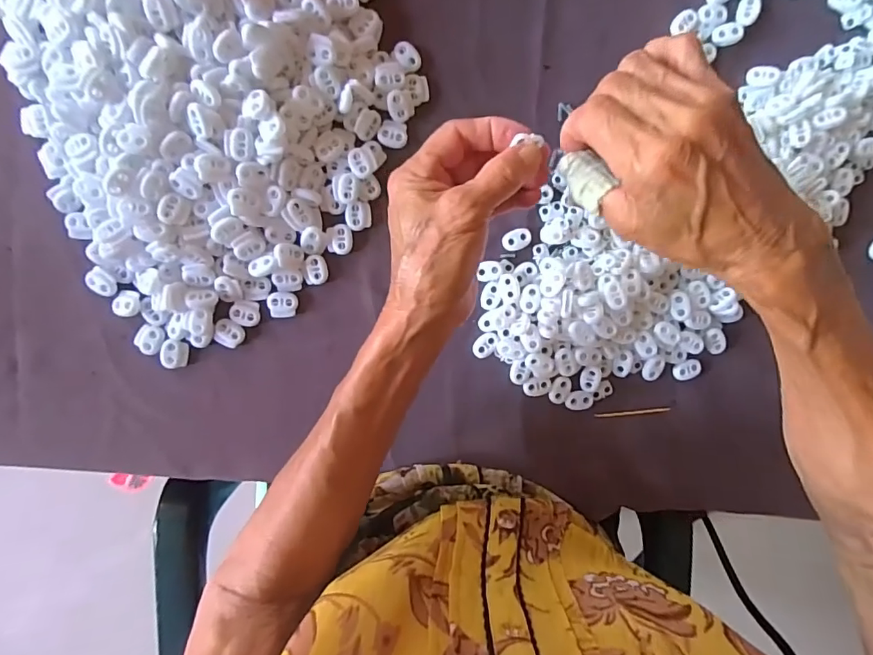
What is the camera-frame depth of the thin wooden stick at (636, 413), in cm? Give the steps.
Edge pixels: (594, 417), (670, 409)
Physical size across the view ≈ 6.4 cm
Apparent size = √((670 - 594)² + (417 - 409)²) = 76 px
Focal length ≈ 490 px
Distance from the camera = focal length · physical size / apparent size = 490 · 6.4 / 76 = 41.3 cm
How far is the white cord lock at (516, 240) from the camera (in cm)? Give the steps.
Edge pixels: (501, 240), (531, 240)
Physical size across the view ≈ 2.3 cm
Apparent size = 531 - 501 = 30 px
Distance from the camera = focal length · physical size / apparent size = 490 · 2.3 / 30 = 37.6 cm
